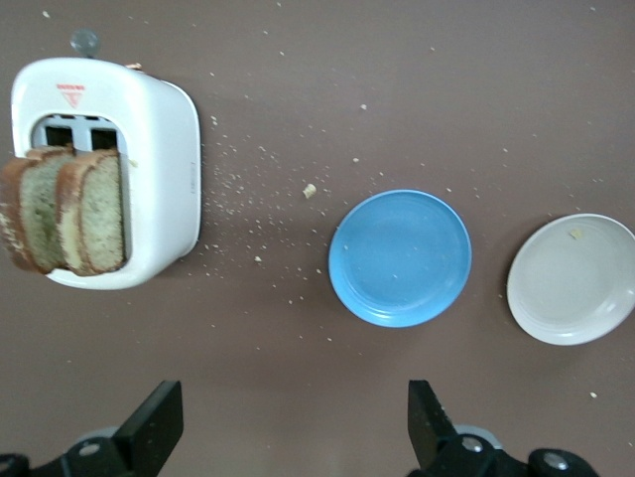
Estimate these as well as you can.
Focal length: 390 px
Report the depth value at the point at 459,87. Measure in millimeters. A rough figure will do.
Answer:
502 mm.
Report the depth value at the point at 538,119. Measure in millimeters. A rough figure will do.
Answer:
513 mm.
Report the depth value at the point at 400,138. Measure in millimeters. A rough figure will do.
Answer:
516 mm.
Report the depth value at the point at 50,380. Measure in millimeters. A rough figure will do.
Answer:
593 mm.
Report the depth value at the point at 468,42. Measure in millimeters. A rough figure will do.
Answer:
490 mm.
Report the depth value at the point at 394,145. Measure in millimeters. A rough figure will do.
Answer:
518 mm.
